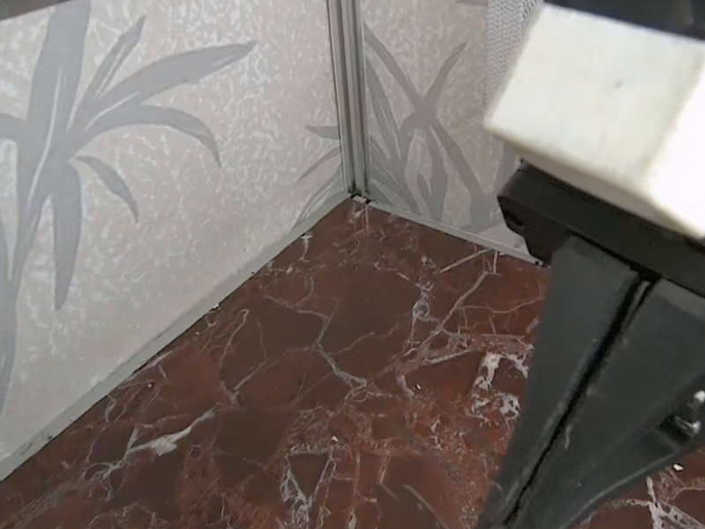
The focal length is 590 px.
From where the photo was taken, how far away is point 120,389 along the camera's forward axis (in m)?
0.656

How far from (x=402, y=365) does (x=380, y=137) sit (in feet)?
1.288

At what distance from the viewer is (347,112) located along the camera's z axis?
0.897 meters

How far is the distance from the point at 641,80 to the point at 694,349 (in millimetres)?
75

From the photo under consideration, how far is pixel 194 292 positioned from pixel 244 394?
181mm

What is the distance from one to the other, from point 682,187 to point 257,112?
73.1 cm

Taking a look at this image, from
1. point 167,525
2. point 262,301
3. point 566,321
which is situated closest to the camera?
point 566,321

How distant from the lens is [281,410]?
2.018ft

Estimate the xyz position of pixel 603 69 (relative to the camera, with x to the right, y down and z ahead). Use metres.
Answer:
(0.036, -0.026, 0.081)

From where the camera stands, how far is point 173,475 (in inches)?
22.42

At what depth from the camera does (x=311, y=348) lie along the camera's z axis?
67.8cm

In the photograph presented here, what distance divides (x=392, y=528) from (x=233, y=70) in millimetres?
512

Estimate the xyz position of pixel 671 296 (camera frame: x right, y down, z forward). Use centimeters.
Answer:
(7.4, 0.7, 13.2)

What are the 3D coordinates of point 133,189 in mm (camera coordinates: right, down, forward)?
(-236, -76, 660)

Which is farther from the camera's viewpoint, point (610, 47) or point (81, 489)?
point (81, 489)

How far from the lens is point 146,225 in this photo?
0.686m

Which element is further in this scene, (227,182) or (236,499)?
(227,182)

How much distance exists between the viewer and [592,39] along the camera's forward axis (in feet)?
0.271

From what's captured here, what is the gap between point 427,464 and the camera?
1.812 feet

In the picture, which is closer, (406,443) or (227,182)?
(406,443)

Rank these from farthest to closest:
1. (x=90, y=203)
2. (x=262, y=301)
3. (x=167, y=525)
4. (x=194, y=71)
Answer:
(x=262, y=301)
(x=194, y=71)
(x=90, y=203)
(x=167, y=525)

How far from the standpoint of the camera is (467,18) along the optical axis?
727 millimetres

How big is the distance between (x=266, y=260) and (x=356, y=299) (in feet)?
0.483
